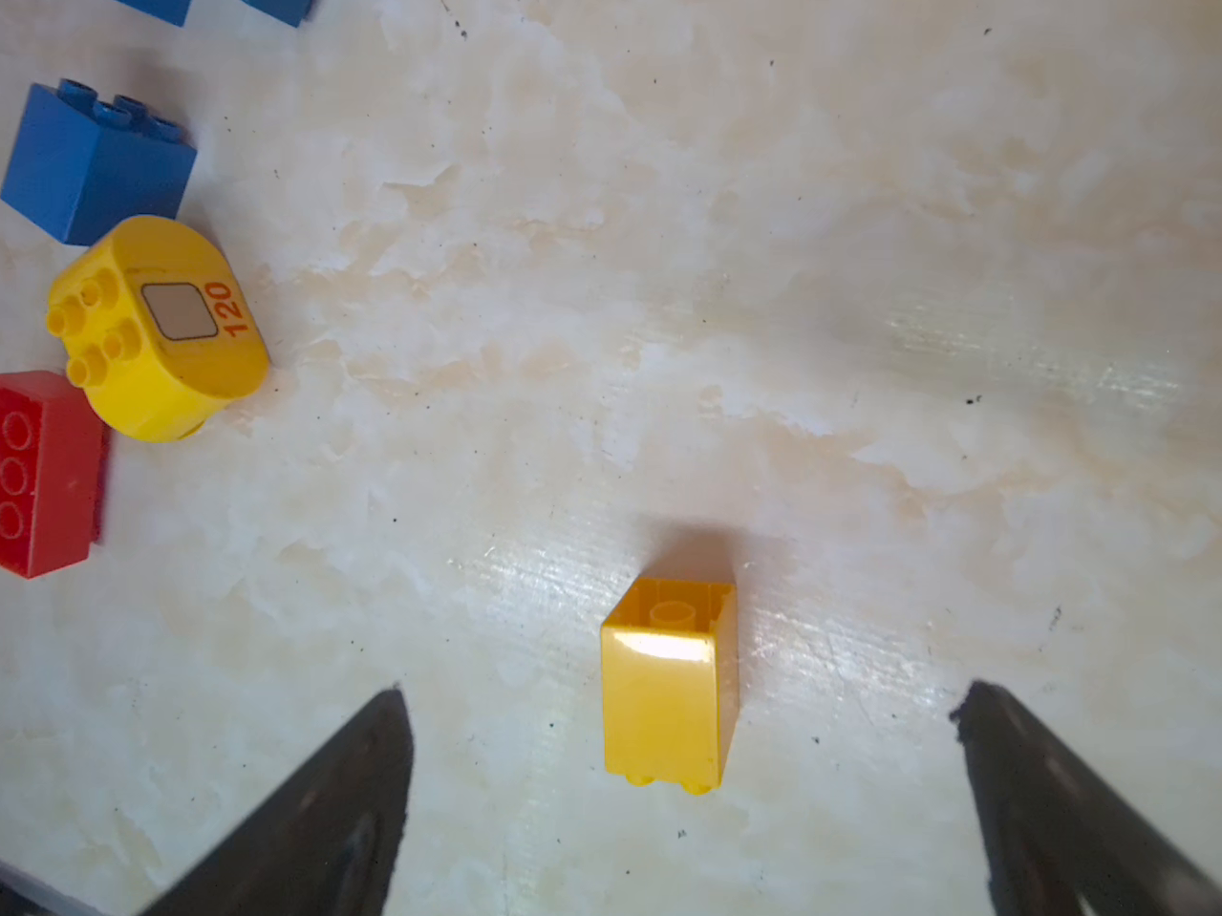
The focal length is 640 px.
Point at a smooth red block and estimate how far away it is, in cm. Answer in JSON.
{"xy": [43, 434], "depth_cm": 22.7}
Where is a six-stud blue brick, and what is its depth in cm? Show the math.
Pixel: (100, 162)
Opposite edges: (75, 244), (121, 97)
Apparent size = √((121 − 75)² + (244 − 97)²) = 154 px
Physical size ≈ 4.7 cm
Distance = focal length × physical size / apparent size = 640 × 4.7 / 154 = 19.5 cm
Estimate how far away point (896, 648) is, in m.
0.18
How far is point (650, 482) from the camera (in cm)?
19.9
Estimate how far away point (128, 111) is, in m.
0.21
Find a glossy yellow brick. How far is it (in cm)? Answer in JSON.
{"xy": [152, 322], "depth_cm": 19.5}
